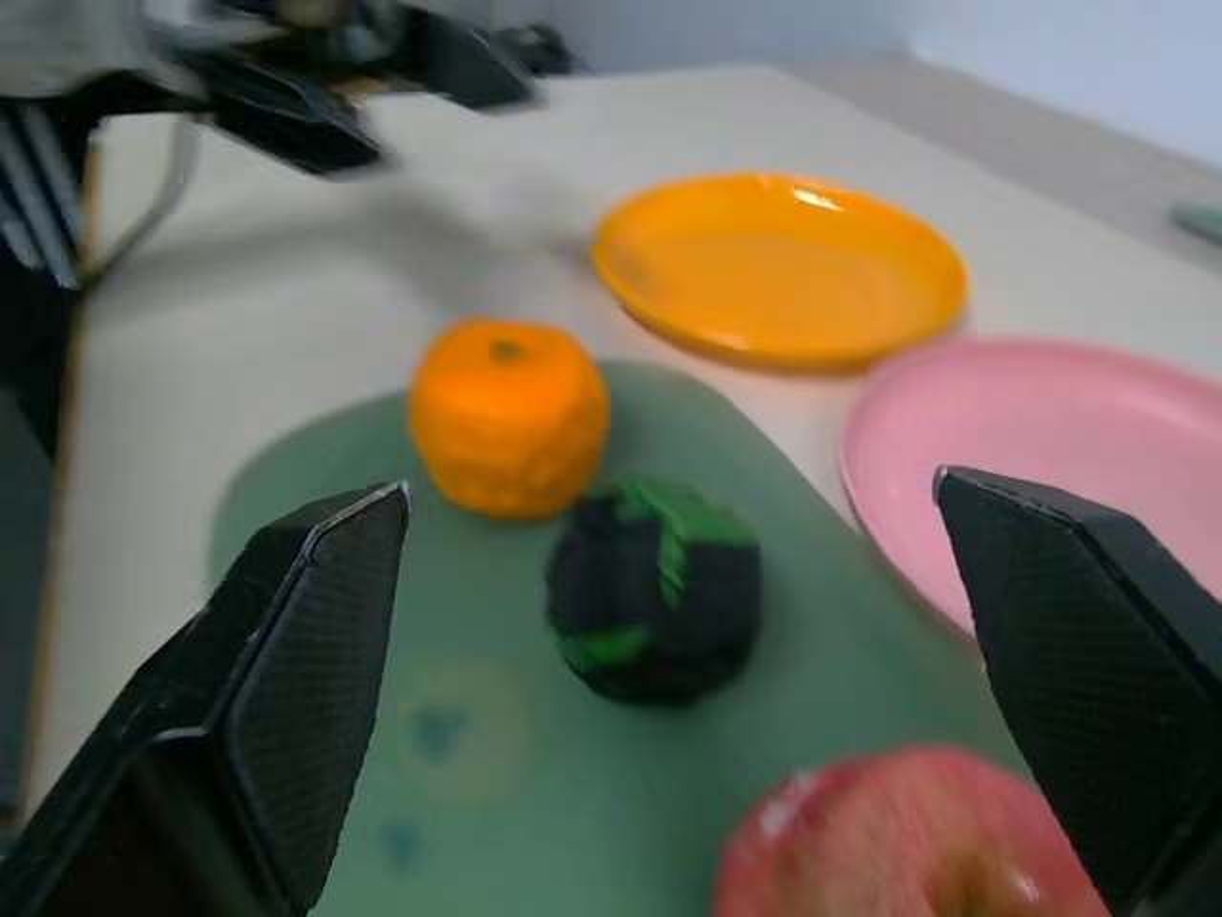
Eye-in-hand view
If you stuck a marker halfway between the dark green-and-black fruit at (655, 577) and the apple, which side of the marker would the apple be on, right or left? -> right
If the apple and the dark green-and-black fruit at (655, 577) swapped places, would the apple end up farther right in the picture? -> no
